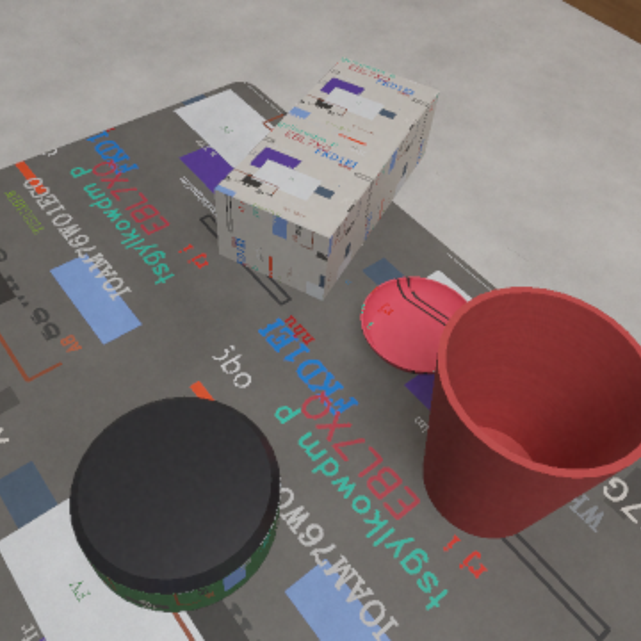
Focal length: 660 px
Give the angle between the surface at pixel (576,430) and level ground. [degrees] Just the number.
82
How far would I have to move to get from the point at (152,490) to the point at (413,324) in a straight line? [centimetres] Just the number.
17
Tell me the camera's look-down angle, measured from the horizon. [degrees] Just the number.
52
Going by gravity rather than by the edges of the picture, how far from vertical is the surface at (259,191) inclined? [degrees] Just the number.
90
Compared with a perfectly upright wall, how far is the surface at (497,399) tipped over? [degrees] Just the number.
8
